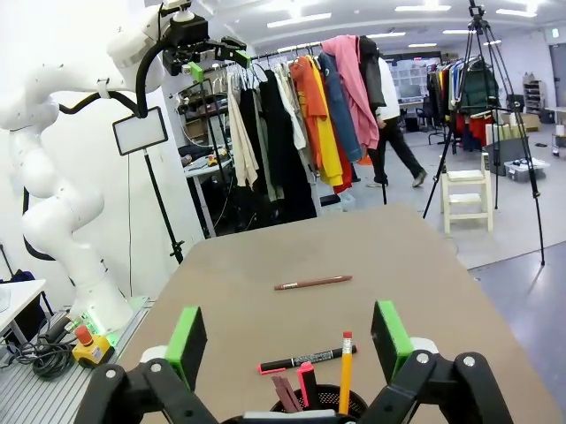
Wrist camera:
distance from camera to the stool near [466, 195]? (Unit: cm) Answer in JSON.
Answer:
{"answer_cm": 247.9}
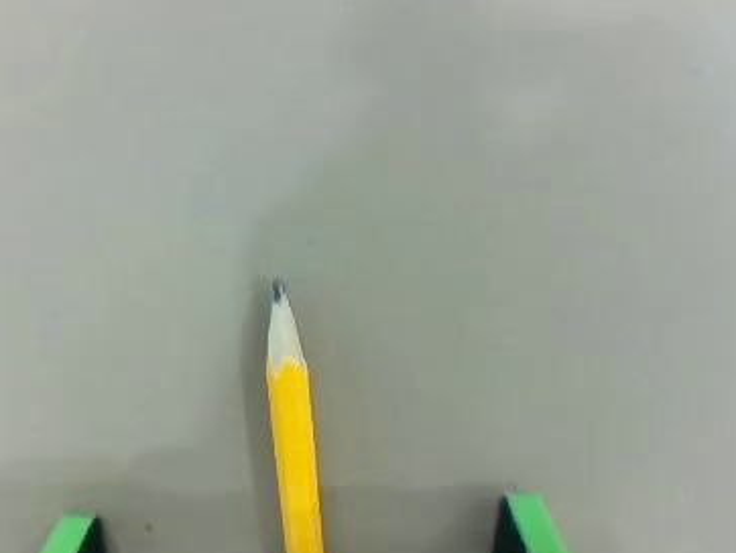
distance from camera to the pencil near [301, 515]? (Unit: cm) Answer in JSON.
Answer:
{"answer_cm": 13.4}
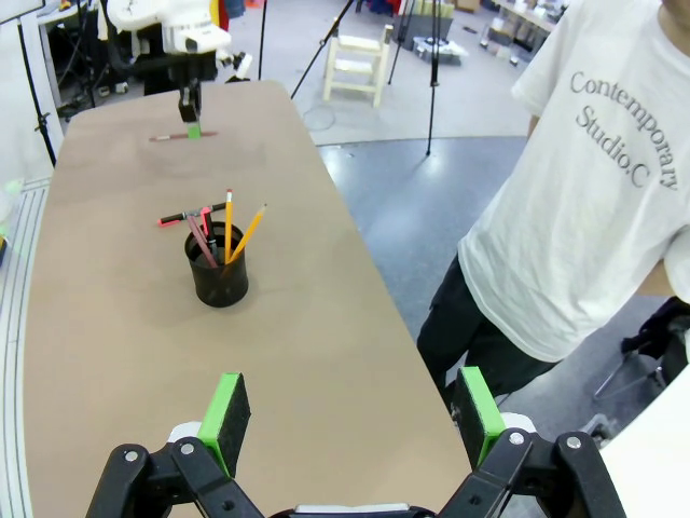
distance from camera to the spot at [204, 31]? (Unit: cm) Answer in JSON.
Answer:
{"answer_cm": 53.2}
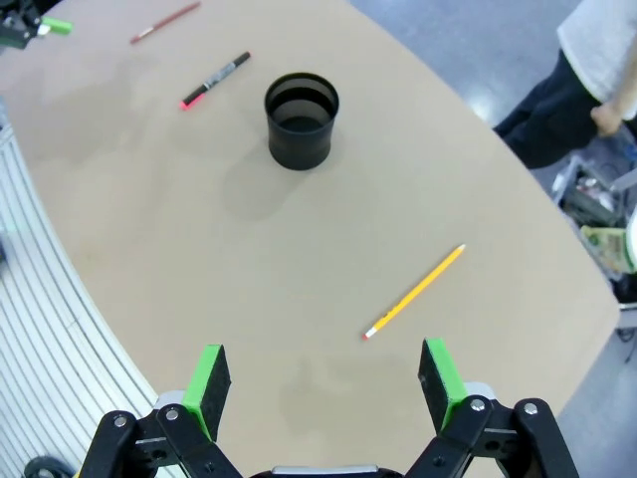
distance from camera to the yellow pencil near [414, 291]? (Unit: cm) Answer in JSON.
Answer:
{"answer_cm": 42.9}
